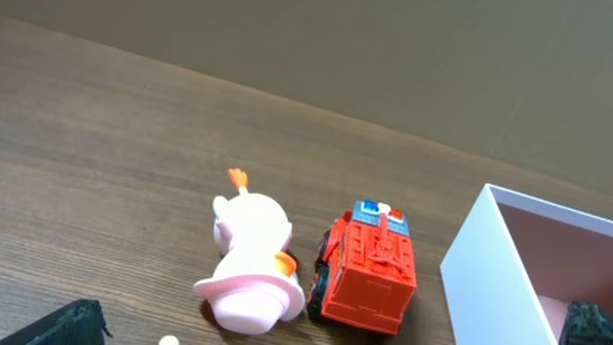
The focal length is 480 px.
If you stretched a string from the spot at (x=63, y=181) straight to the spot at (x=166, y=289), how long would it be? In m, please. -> 0.132m
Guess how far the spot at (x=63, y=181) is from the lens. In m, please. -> 0.377m
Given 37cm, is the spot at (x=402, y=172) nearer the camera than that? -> No
